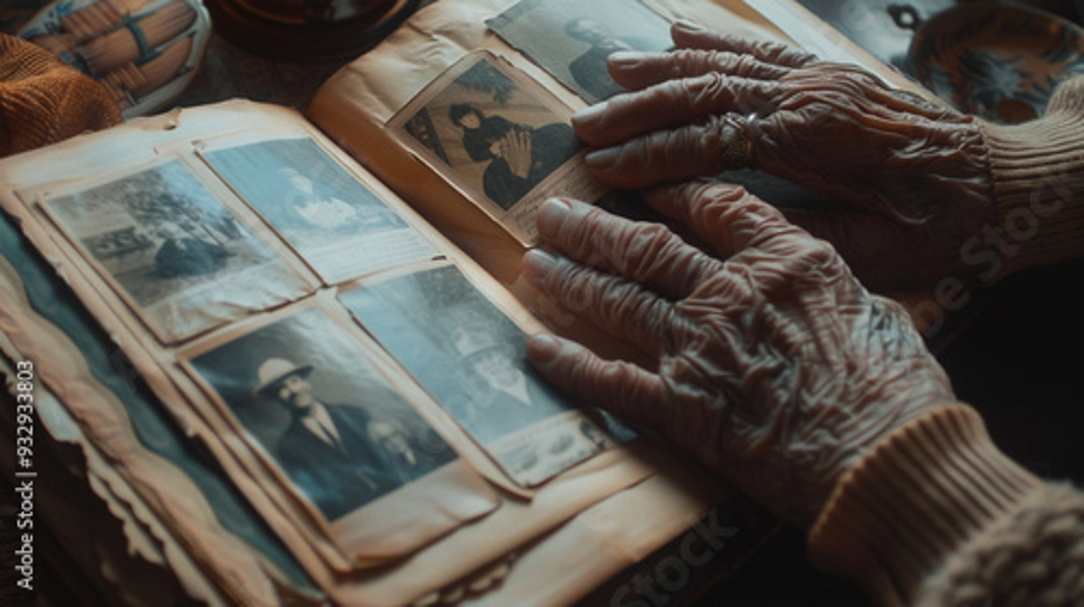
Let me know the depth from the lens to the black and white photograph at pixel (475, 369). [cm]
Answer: about 46.9 cm
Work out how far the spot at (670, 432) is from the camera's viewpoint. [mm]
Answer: about 461 mm
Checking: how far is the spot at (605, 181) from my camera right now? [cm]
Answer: about 52.3 cm
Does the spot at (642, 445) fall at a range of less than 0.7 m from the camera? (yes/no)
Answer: yes
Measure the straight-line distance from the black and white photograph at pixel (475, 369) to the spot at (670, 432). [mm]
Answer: about 72 mm
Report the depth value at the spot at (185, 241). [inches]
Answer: about 18.7 in
